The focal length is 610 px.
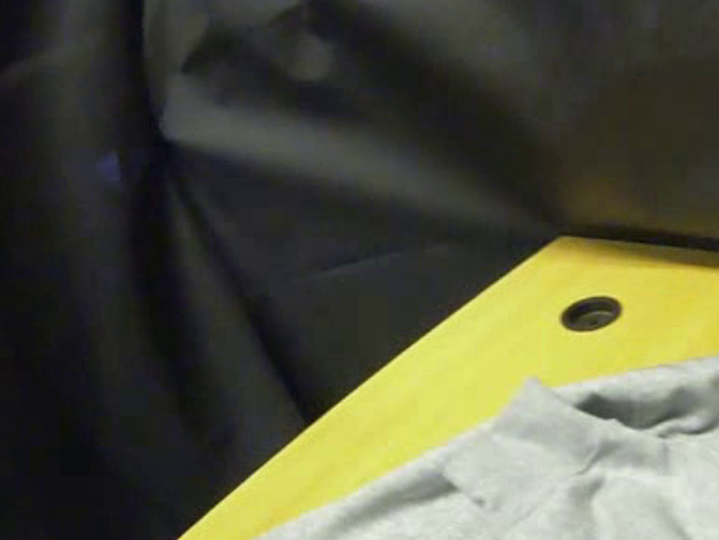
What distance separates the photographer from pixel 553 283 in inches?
21.71

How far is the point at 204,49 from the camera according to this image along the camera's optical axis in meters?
0.682

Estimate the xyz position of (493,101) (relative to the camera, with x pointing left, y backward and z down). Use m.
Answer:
(-0.114, -0.548, -0.182)

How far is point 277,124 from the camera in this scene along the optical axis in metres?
0.692

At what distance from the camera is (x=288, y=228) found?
2.424 feet

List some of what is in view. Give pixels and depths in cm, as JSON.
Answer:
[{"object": "ribbed cuff", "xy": [514, 441], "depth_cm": 32.7}]

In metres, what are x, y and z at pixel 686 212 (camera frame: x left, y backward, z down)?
(-0.274, -0.457, -0.063)

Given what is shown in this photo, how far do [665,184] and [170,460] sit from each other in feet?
2.352

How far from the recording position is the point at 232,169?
28.76 inches

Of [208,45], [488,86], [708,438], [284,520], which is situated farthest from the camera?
[208,45]

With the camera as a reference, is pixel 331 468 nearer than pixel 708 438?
No

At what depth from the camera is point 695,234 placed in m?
0.469

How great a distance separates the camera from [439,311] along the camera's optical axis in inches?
27.95

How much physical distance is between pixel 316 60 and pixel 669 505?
60.0cm

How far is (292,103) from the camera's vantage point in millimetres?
675

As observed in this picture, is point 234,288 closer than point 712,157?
No

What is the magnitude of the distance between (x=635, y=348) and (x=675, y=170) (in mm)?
178

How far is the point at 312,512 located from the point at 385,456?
7.6cm
